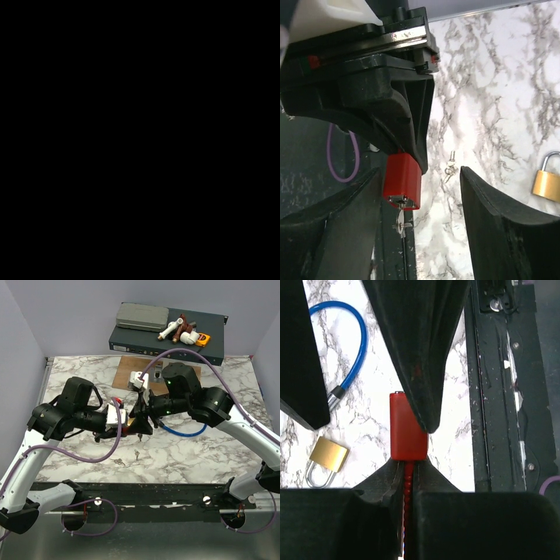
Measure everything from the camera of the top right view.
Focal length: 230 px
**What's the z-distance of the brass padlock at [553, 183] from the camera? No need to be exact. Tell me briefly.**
Depth: 43cm.

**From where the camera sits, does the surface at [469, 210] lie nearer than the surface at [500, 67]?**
Yep.

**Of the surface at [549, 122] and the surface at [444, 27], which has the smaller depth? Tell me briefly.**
The surface at [549, 122] is closer.

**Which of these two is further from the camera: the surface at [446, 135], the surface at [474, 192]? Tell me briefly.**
The surface at [446, 135] is further.

